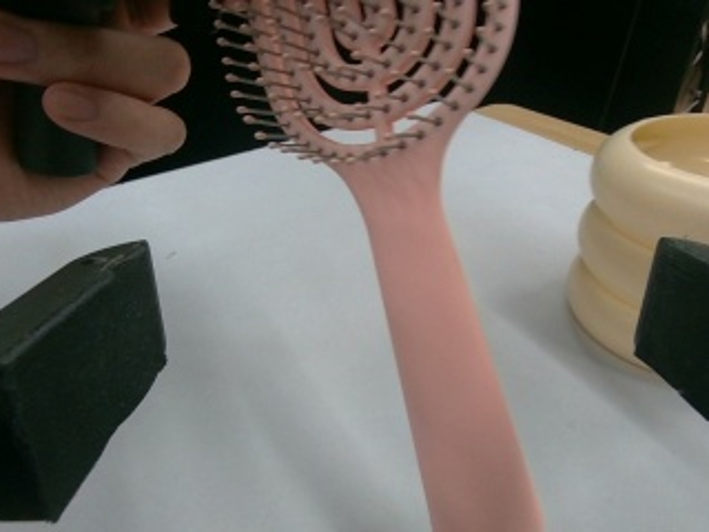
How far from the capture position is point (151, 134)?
16.1cm

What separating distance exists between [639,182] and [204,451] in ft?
0.717

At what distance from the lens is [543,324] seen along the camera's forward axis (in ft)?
0.861

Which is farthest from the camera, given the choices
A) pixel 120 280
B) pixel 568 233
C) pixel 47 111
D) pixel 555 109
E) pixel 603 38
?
pixel 555 109

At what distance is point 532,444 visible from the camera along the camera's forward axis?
205 millimetres

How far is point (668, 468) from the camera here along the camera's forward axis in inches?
7.50

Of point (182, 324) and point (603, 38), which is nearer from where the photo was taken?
point (182, 324)

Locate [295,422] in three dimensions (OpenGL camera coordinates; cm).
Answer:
(-2.7, -7.3, -22.4)

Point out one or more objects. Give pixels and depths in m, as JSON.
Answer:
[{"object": "brush handle", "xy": [450, 366], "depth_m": 0.128}]

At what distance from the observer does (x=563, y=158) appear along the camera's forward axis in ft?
1.416

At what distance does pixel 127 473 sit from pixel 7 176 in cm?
12.9

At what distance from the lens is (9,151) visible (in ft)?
0.545

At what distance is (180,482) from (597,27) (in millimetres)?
1309

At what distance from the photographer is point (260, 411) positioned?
230 mm

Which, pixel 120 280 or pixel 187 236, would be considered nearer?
pixel 120 280

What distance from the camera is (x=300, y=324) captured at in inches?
10.97

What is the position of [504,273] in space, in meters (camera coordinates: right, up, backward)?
(0.095, -0.005, -0.303)

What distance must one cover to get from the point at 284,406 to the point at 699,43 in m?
1.467
